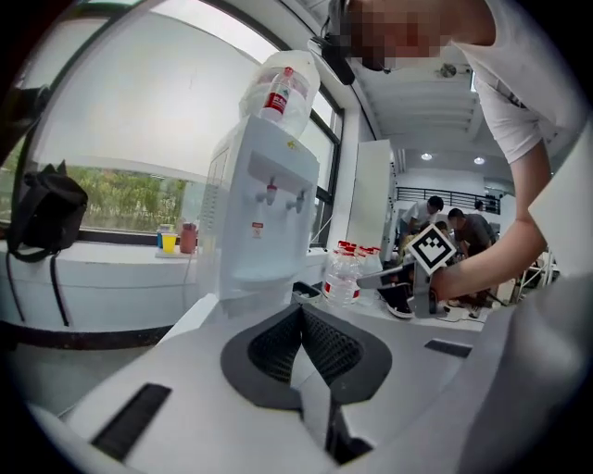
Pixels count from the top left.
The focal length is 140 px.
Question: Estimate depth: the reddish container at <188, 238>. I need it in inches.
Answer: Depth: 21 in.

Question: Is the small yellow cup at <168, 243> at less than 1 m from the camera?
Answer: Yes.

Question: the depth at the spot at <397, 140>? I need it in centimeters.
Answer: Estimated at 220 cm.

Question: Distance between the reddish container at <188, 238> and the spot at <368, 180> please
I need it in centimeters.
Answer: That's roughly 174 cm.

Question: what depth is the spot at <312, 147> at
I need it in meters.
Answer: Roughly 1.37 m from the viewpoint.

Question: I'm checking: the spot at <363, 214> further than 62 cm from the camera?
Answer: Yes.

